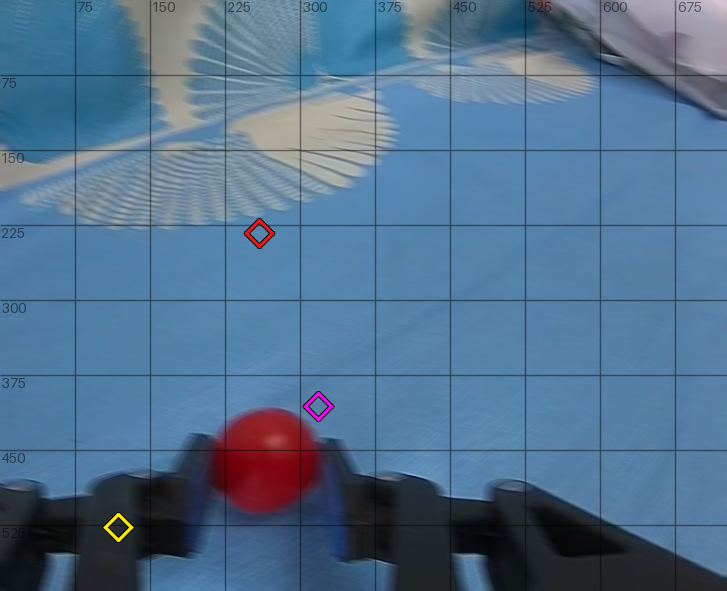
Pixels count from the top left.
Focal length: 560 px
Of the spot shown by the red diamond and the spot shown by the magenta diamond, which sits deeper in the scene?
the spot shown by the red diamond
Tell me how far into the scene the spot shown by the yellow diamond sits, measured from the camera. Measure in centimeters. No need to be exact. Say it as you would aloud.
seven centimetres
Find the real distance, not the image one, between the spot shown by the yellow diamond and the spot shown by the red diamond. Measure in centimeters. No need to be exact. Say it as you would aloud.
twenty-one centimetres
